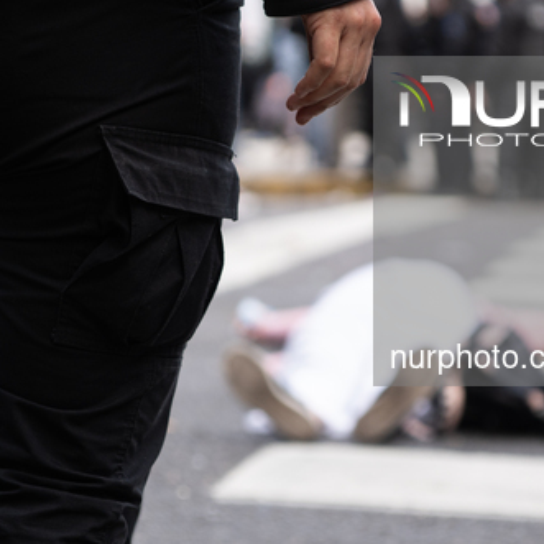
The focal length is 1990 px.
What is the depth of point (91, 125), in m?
2.66
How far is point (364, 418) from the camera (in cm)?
424.1
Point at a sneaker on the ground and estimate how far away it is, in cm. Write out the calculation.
Pixel: (268, 395)
Endpoints: (225, 352), (313, 439)
Size in pixels = √((313 − 225)² + (439 − 352)²) = 124 px
True size ≈ 26.6 cm
Distance from the camera = focal length × true size ÷ size in pixels = 1990 × 26.6 ÷ 124 = 426.9 cm
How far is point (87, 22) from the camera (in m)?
2.65
